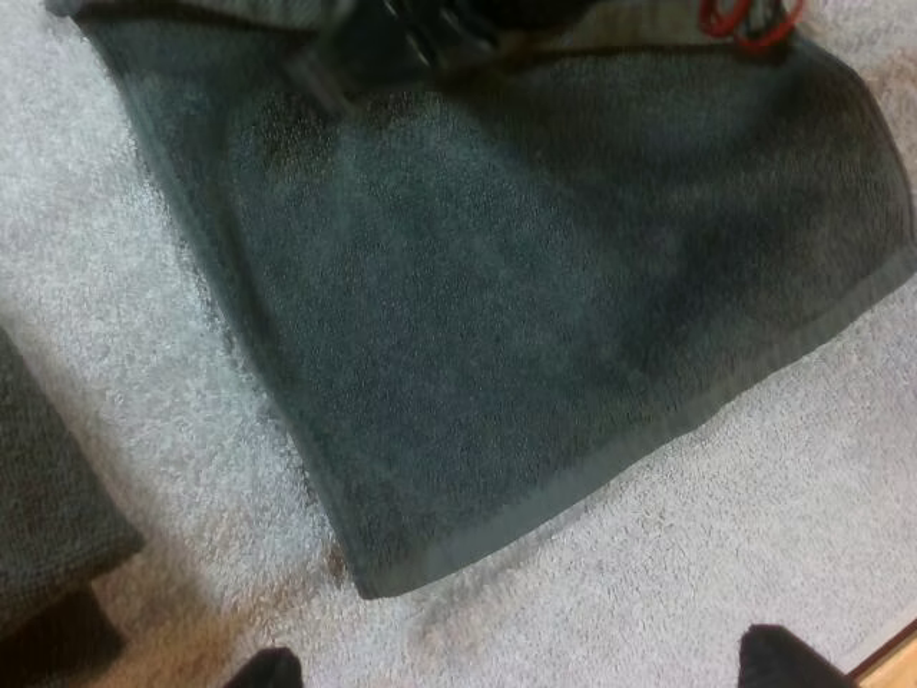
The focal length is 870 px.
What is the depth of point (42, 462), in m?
0.230
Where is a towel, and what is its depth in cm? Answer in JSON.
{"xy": [530, 287], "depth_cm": 33.2}
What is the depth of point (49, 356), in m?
0.294
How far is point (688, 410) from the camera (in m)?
0.341
